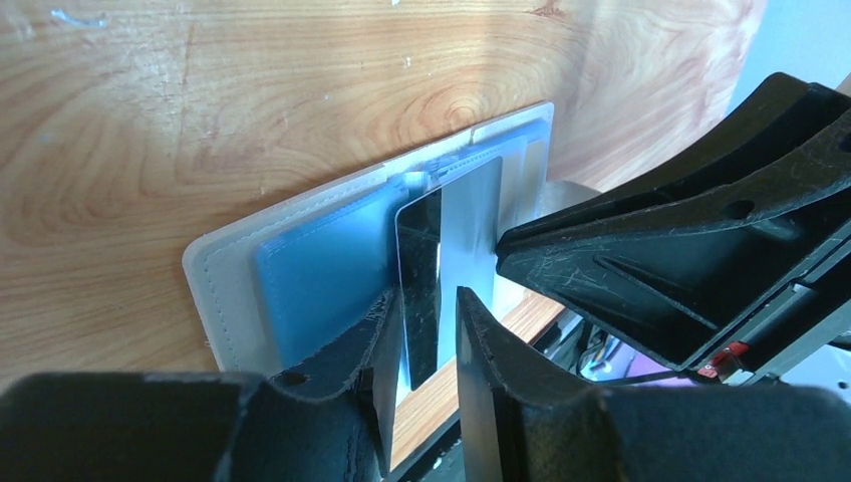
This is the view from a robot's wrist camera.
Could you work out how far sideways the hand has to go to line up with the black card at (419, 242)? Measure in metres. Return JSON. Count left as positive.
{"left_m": 0.003}
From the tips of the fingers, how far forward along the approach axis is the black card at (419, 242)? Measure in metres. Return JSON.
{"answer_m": 0.012}
